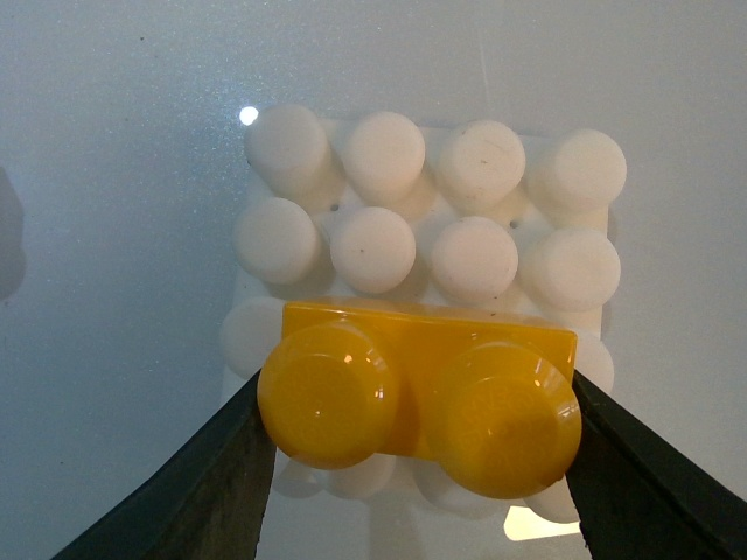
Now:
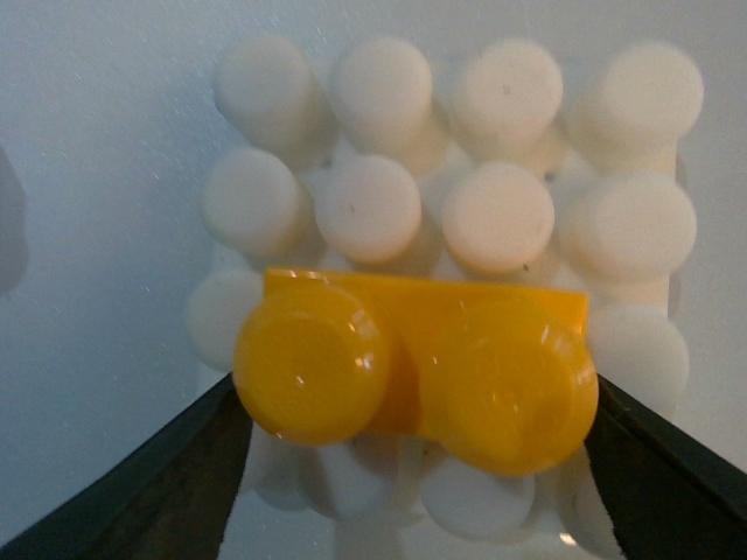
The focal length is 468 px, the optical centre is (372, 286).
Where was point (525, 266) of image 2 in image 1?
[495, 297]
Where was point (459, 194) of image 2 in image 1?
[446, 241]
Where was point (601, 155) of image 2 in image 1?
[553, 213]
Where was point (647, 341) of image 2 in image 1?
[586, 356]
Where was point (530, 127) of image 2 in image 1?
[500, 190]
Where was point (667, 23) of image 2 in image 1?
[602, 106]
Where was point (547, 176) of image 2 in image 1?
[512, 224]
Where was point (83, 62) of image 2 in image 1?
[111, 106]
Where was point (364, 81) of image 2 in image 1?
[371, 147]
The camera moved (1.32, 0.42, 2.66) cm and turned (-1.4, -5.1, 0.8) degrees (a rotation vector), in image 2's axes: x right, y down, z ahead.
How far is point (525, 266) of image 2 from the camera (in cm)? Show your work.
In image 1: (495, 297)
Lens distortion: small
With the camera's turn undone = (495, 297) rotated by (1.4, 5.1, -0.8) degrees = (541, 284)
Disparity in y = 284 - 266 = 18 px
Pixels from centre = 284 - 286 = -2 px
Depth = (focal length · move down - pixels from centre · move ahead) / disparity = (468 · 0.42 - (-2) · 2.66) / 18 = (196.56 - (-5.32)) / 18 = 201.88 / 18 = 11.2 cm
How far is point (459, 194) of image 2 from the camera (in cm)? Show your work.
In image 1: (446, 241)
Lens distortion: small
With the camera's turn undone = (446, 241) rotated by (1.4, 5.1, -0.8) degrees = (489, 227)
Disparity in y = 227 - 194 = 33 px
Pixels from centre = 227 - 286 = -59 px
Depth = (focal length · move down - pixels from centre · move ahead) / disparity = (468 · 0.42 - (-59) · 2.66) / 33 = (196.56 - (-156.94)) / 33 = 353.5 / 33 = 10.7 cm
